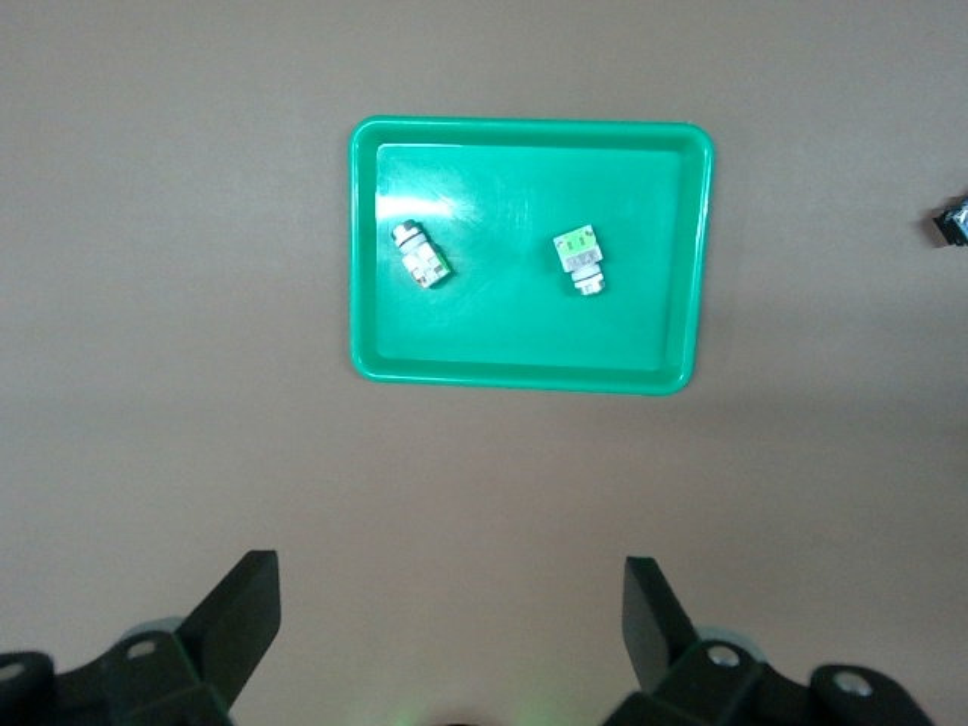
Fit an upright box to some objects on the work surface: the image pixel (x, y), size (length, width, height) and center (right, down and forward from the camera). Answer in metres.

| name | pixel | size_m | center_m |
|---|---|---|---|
| green plastic tray | [493, 195] | [0.337, 0.255, 0.024] | [0.038, -0.102, 0.572] |

